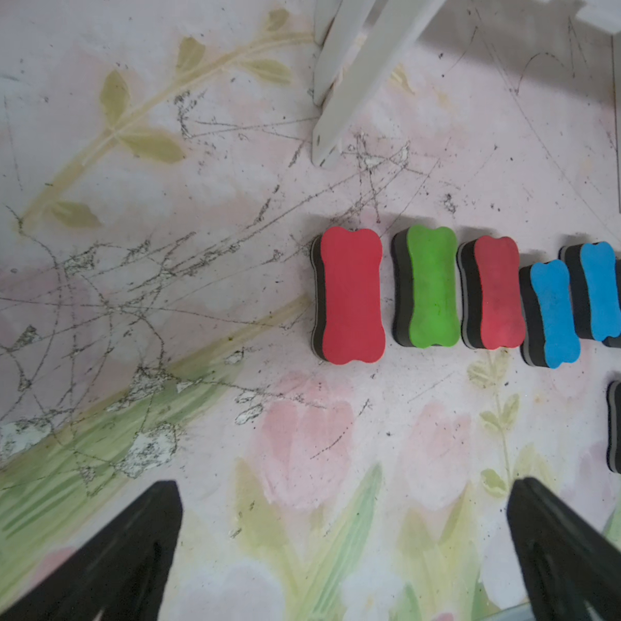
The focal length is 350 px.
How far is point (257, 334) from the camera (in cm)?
19.5
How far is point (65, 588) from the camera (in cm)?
6.1
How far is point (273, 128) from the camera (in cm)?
20.4
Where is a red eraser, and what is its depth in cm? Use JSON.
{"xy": [349, 335], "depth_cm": 19.3}
